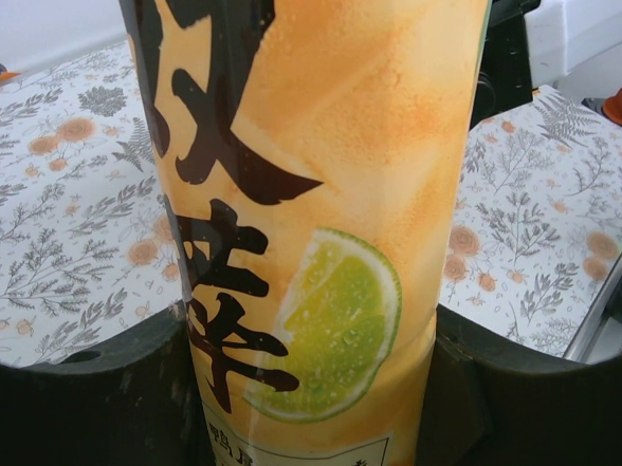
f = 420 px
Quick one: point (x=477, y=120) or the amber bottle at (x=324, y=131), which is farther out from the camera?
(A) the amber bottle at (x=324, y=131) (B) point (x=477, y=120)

(B)

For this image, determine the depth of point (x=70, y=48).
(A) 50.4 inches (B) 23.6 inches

(B)

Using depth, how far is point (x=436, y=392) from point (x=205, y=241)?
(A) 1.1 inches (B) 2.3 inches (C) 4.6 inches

(B)

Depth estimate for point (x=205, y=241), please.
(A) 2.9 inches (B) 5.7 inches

(A)

